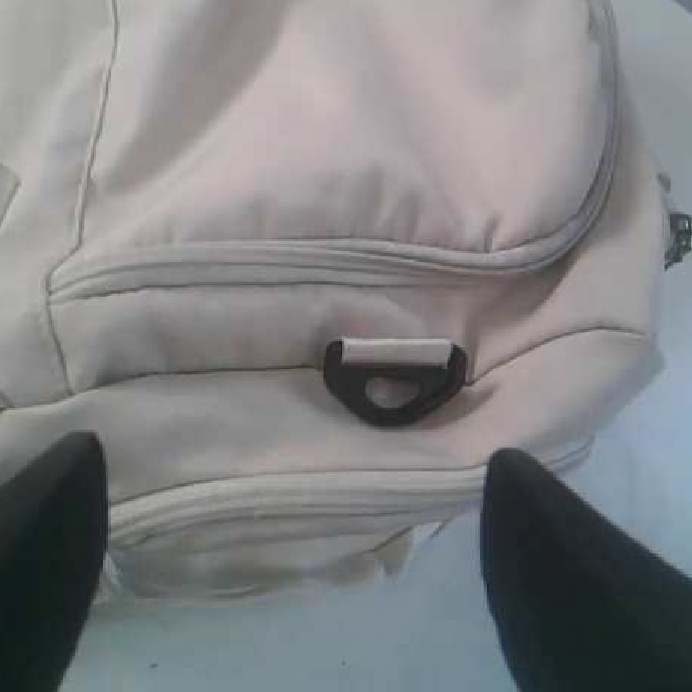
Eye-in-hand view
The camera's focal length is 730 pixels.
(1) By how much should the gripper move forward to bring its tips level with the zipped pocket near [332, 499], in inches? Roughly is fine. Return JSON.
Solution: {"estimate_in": 4}
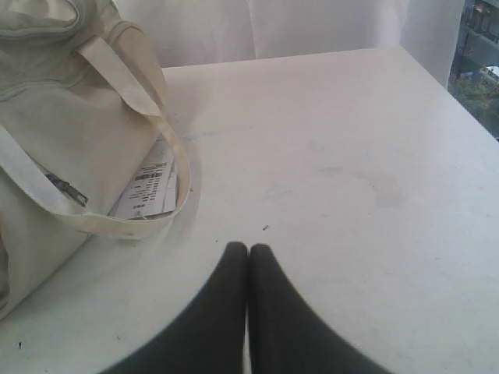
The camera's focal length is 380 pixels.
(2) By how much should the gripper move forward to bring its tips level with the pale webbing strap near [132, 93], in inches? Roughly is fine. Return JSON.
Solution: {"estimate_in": 11}
